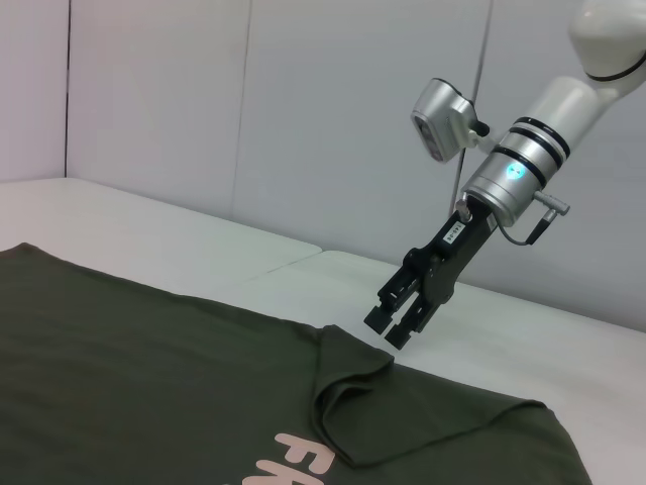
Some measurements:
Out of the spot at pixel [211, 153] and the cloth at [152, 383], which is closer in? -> the cloth at [152, 383]
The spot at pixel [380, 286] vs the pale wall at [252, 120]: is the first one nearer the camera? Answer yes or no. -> yes
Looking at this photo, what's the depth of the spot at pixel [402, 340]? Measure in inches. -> 23.0 in
